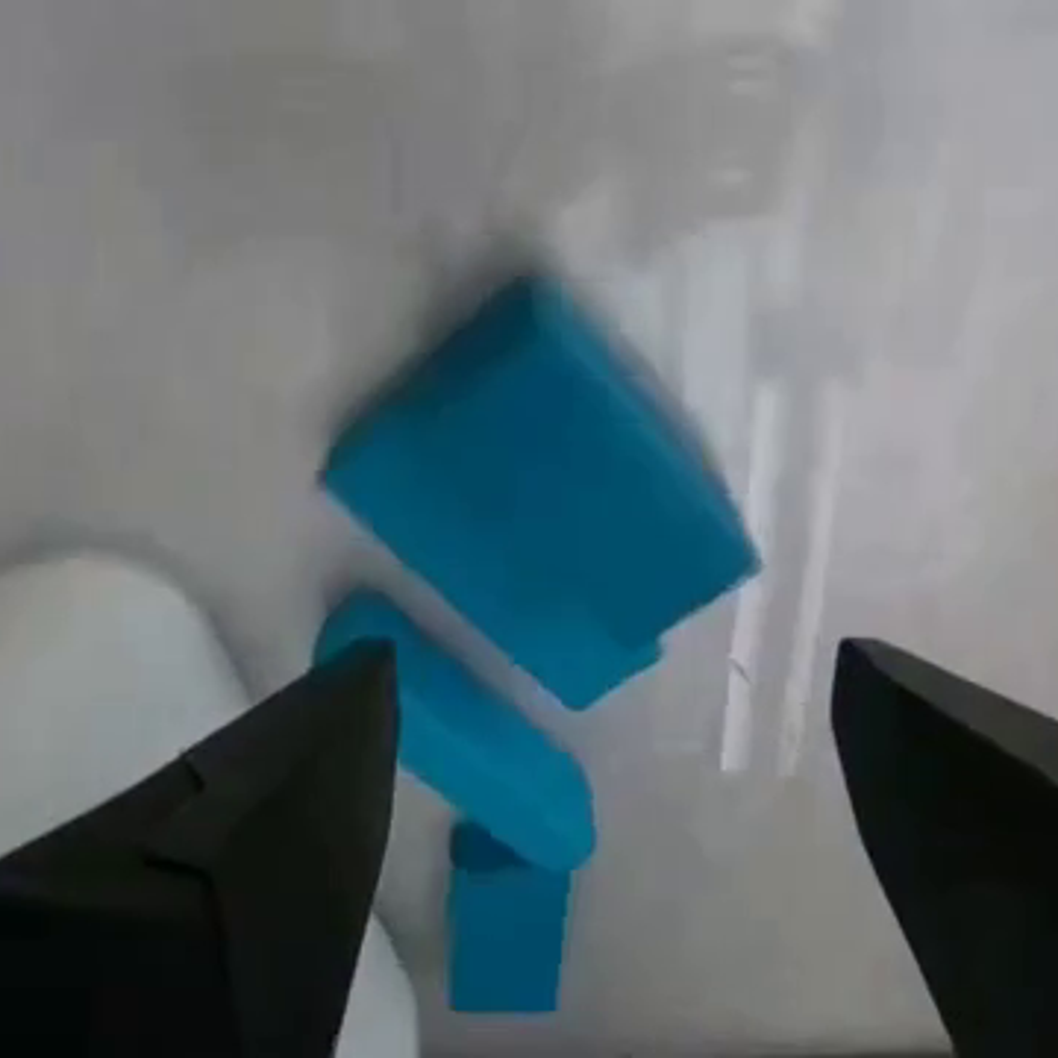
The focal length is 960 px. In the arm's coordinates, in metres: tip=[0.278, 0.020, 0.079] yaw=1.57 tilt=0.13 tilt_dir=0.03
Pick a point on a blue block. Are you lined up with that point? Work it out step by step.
Blue block: pixel (545, 530)
Going straight down, the gripper lands at: (578, 479)
Gap right in the picture: about -0.005 m
Gap up in the picture: about -0.011 m
Picture right, in the arm's axes = (cos(yaw), sin(yaw)) = (cos(1.57), sin(1.57)) = (0.001, 1.000)
Picture up, in the arm's axes = (-sin(yaw), cos(yaw)) = (-1.000, 0.001)
Move = gap right * picture right + gap up * picture up = -0.005 * (0.001, 1.000) + (-0.011) * (-1.000, 0.001) = (0.011, -0.005) m
New position = tip + move = (0.278, 0.020) + (0.011, -0.005) = (0.289, 0.015) m
Length of the move = sqrt(0.011^2 + (-0.005)^2) = 0.012 m
Lined up (within 0.02 m)? 0.012 < 0.02, so yes
